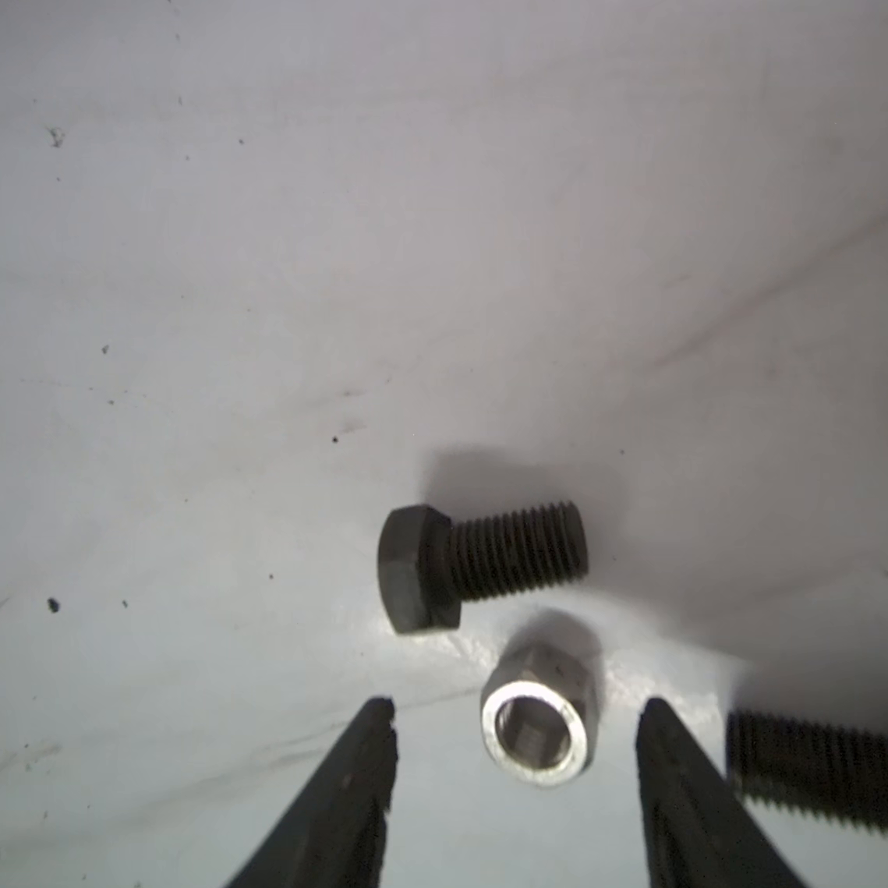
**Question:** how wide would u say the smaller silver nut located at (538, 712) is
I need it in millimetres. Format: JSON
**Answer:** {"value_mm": 25}

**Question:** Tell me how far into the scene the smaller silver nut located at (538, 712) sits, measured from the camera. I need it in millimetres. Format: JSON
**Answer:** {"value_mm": 118}

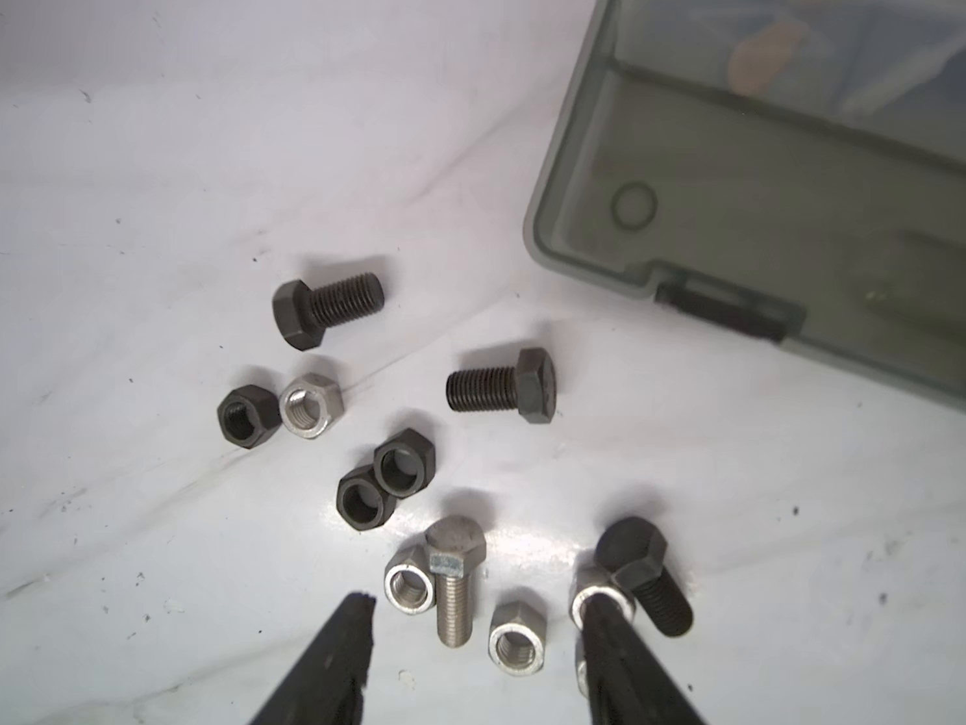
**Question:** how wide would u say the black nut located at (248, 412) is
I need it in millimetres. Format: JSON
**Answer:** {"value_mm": 27}

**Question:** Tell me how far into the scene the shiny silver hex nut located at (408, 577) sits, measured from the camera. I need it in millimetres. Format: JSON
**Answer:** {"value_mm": 198}

